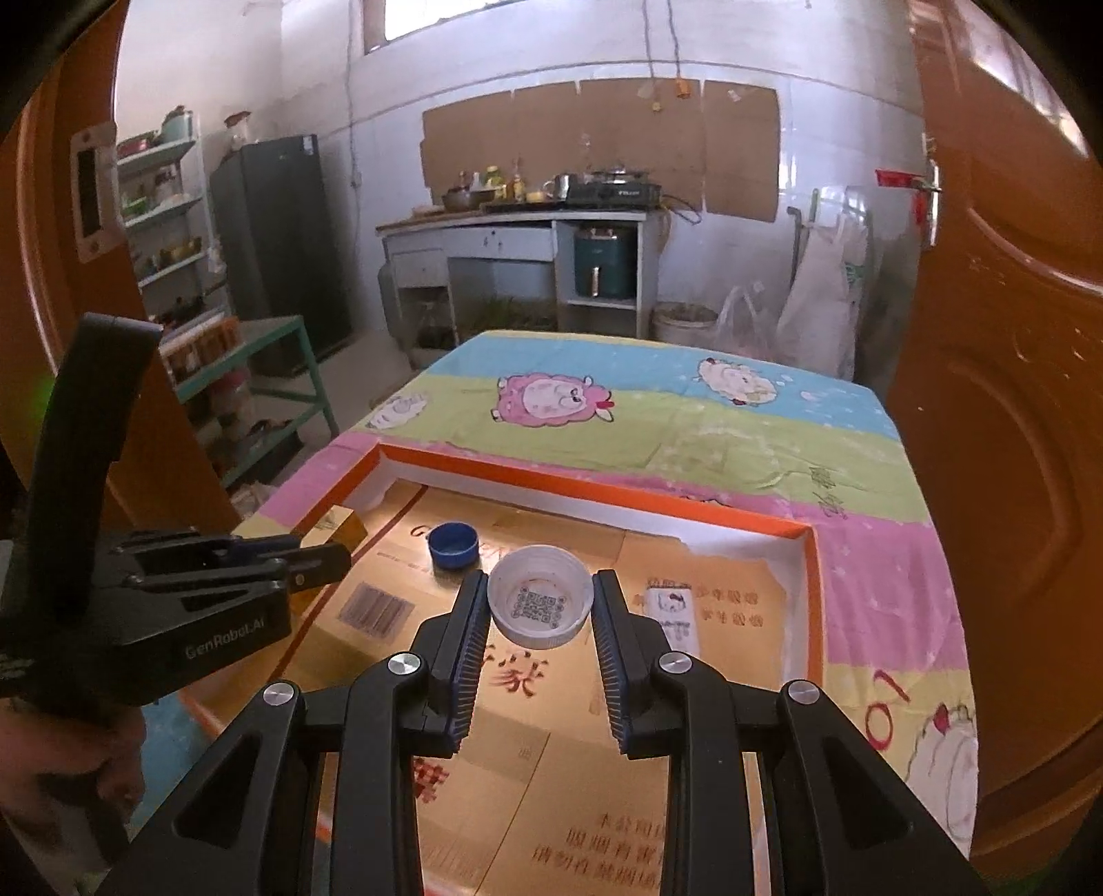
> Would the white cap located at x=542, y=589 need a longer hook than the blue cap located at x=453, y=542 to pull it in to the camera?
No.
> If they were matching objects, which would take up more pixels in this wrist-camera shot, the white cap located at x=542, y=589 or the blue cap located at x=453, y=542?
The white cap.
